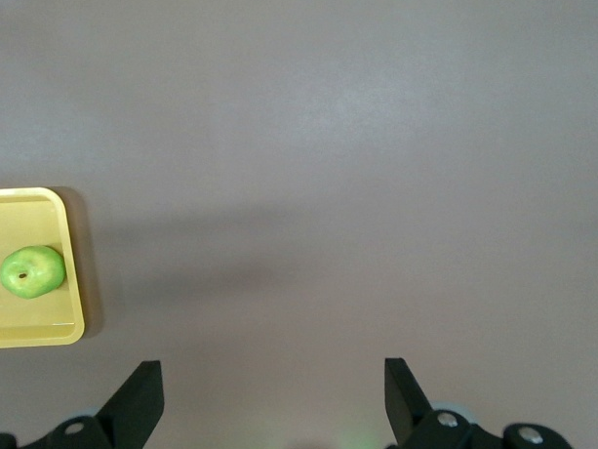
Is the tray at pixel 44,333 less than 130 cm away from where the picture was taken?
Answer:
Yes.
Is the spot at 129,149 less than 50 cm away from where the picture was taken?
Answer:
No.
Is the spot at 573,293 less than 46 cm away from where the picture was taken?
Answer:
No.
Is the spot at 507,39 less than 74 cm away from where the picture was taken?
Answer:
Yes.
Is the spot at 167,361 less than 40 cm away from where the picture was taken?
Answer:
No.
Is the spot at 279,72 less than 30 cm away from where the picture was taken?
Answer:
No.
